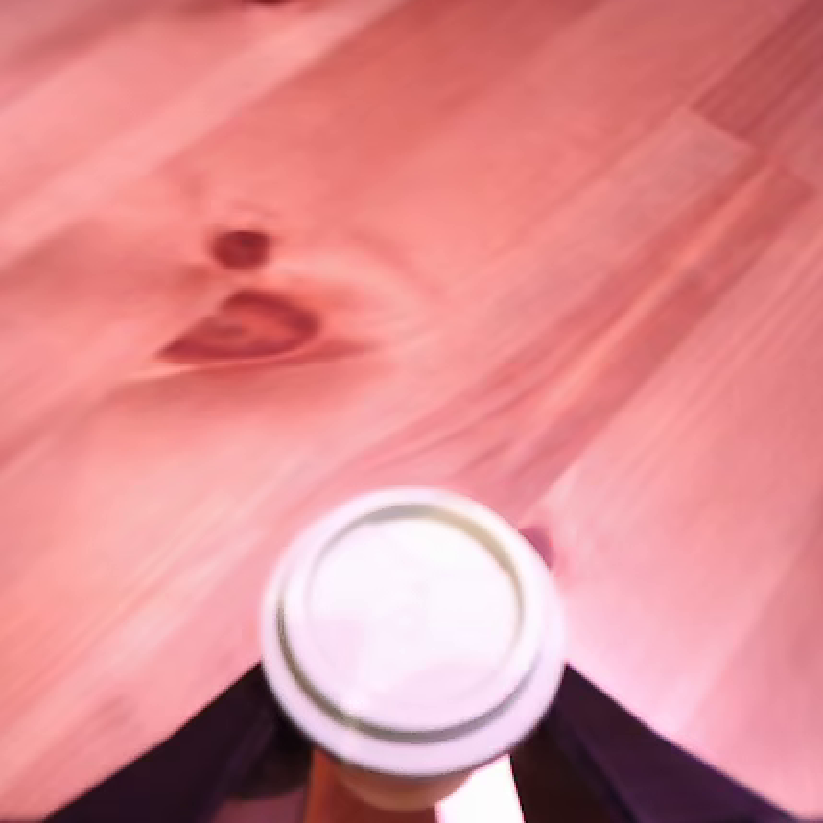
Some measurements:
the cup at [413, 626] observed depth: 9.9cm.
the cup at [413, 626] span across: 3.4cm.
